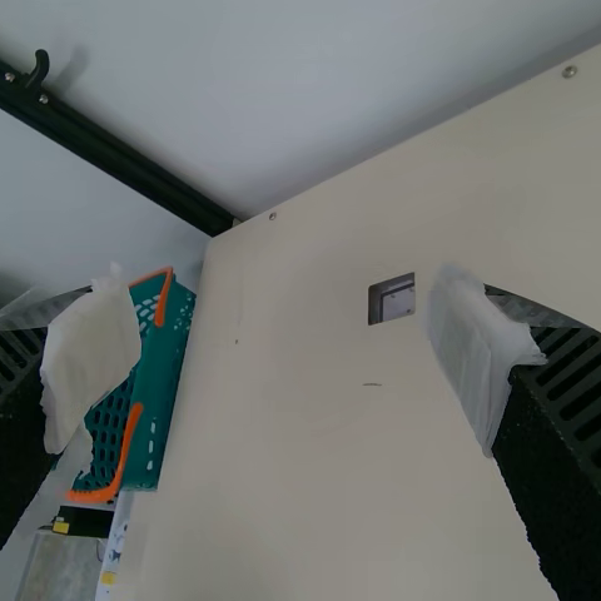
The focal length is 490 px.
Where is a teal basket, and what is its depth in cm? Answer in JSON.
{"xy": [128, 425], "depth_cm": 70.1}
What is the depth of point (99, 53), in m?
0.63
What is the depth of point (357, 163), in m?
0.75
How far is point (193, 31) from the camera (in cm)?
59.1
